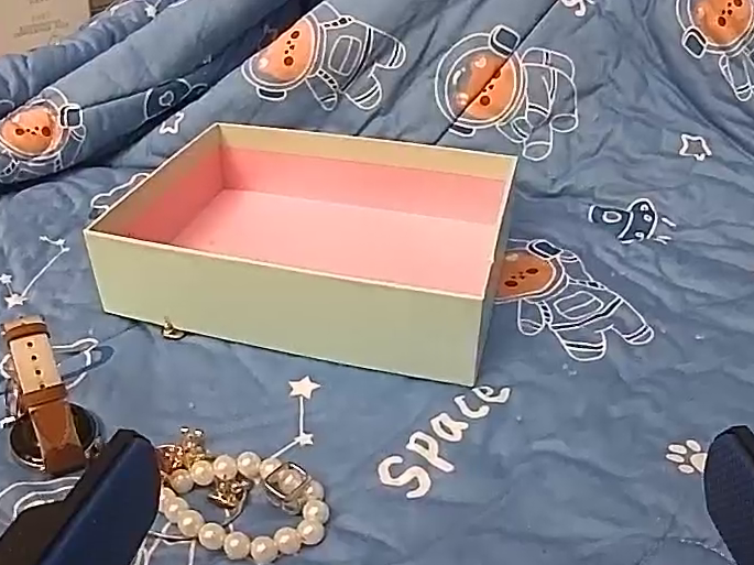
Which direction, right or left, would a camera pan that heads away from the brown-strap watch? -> Right.
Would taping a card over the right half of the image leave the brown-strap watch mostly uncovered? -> Yes.
